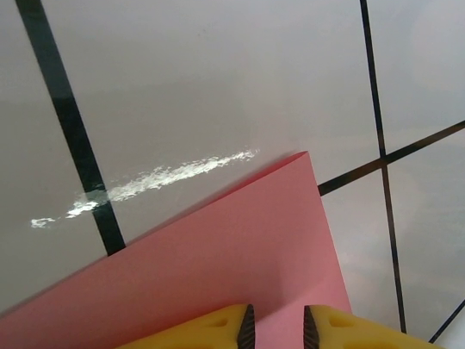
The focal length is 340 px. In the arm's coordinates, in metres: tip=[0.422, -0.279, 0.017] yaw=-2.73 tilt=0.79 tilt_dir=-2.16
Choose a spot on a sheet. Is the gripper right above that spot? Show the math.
Sheet: pixel (224, 246)
Going straight down, the gripper lands at: (266, 313)
Offset right in the picture ~ -0.015 m
Offset up in the picture ~ 0.022 m
Picture right, in the arm's axes = (cos(yaw), sin(yaw)) = (cos(-2.73), sin(-2.73)) = (-0.916, -0.400)
Picture up, in the arm's axes = (-sin(yaw), cos(yaw)) = (0.400, -0.916)
Move = offset right * picture right + offset up * picture up = -0.015 * (-0.916, -0.400) + 0.022 * (0.400, -0.916) = (0.023, -0.014) m
New position = tip + move = (0.422, -0.279) + (0.023, -0.014) = (0.445, -0.293) m
Length of the move = sqrt(0.023**2 + (-0.014)**2) = 0.027 m
Lined up (within 0.02 m)? 0.027 >= 0.02, so no
